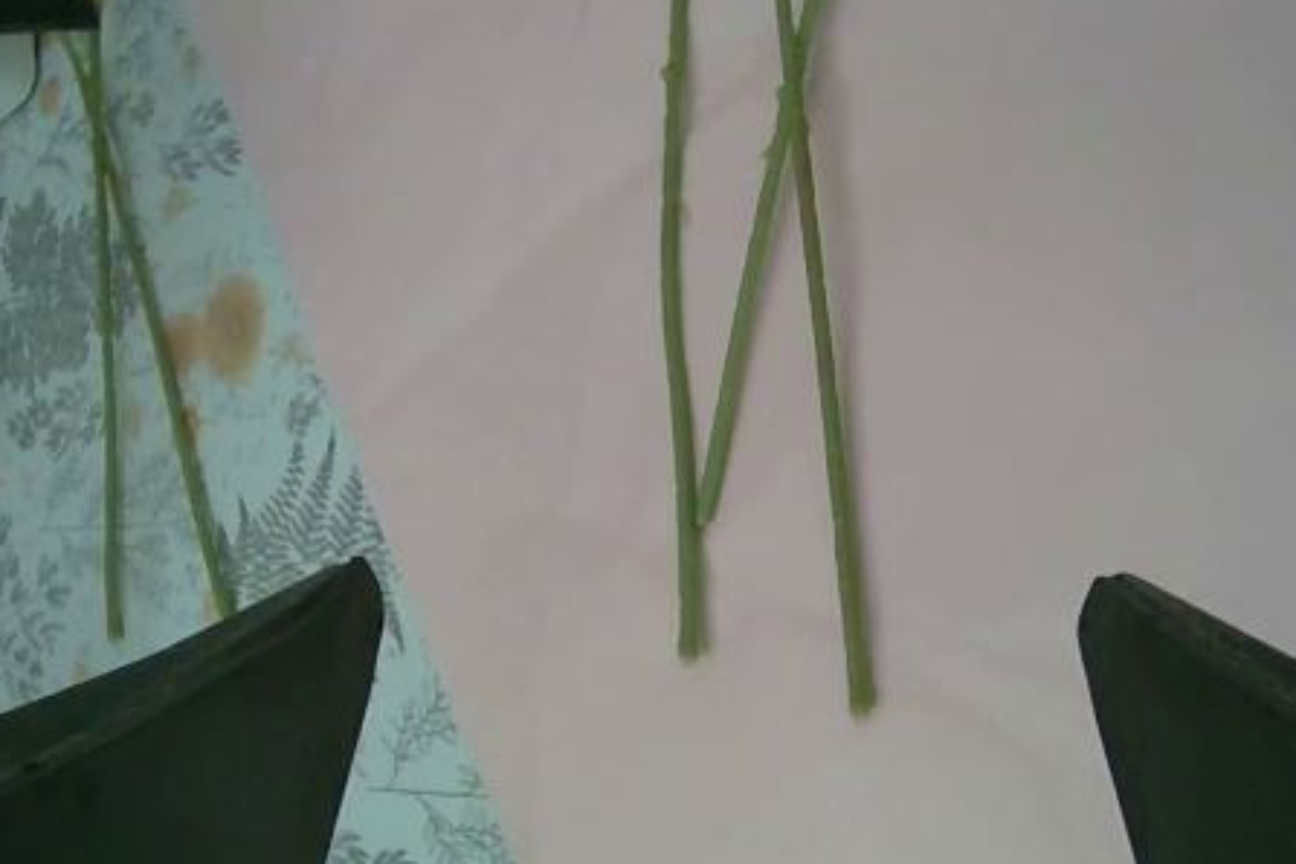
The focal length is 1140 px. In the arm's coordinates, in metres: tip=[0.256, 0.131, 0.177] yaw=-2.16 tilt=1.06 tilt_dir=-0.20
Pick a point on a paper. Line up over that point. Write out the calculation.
Paper: at (1111, 192)
Spot straight below the gripper: (1106, 564)
Gap right in the image ≈ 0.004 m
Gap up in the image ≈ 0.093 m
Image right, in the arm's axes = (cos(yaw), sin(yaw)) = (cos(-2.16), sin(-2.16)) = (-0.556, -0.831)
Image up, in the arm's axes = (-sin(yaw), cos(yaw)) = (0.831, -0.556)
Move = gap right × image right + gap up × image up = 0.004 × (-0.556, -0.831) + 0.093 × (0.831, -0.556) = (0.075, -0.055) m
Target = tip + move = (0.256, 0.131) + (0.075, -0.055) = (0.331, 0.076) m
Distance to move = √(0.075² + (-0.055)²) = 0.093 m
Lined up already (within 0.02 m)? 0.093 ≥ 0.02, so no
